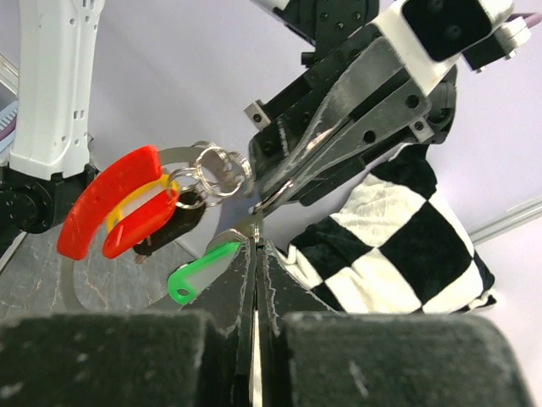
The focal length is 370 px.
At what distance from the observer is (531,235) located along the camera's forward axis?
2.743 ft

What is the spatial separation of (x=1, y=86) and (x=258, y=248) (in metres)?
0.64

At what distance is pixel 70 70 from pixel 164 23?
12.15 inches

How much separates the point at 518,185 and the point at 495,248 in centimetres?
15.2

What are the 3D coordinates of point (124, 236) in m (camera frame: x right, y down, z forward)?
(-0.064, 0.015, 0.158)

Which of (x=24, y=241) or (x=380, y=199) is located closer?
(x=24, y=241)

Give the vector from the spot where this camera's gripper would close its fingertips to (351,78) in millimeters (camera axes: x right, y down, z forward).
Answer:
(50, -86, 53)

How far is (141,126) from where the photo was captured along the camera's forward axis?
0.69m

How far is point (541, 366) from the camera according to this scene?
0.73 meters

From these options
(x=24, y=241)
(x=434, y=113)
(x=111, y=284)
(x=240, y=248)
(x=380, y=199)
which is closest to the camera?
(x=240, y=248)

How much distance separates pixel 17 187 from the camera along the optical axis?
364 mm

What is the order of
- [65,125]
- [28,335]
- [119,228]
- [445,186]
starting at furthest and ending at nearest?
[445,186]
[65,125]
[119,228]
[28,335]

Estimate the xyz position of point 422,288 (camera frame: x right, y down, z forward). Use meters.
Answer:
(0.294, 0.166, 0.719)

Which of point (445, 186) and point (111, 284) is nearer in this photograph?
point (111, 284)

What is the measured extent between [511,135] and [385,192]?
277 millimetres

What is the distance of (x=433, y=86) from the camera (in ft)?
0.75

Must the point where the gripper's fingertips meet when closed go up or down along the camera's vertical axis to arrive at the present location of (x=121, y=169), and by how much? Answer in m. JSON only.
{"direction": "up", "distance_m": 0.033}

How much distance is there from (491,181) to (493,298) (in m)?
0.25

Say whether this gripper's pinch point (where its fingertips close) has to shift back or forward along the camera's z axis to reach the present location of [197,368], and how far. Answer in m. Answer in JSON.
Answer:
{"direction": "back", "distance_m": 0.117}

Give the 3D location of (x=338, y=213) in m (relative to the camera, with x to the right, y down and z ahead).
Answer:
(0.149, 0.022, 0.818)

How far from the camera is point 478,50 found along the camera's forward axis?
0.692ft

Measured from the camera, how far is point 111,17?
0.58 metres

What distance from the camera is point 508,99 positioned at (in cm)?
70.7

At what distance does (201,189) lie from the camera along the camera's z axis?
163 millimetres

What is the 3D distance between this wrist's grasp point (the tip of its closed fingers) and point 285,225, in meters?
0.71

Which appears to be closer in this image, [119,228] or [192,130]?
[119,228]

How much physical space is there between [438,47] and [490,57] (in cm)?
2.9
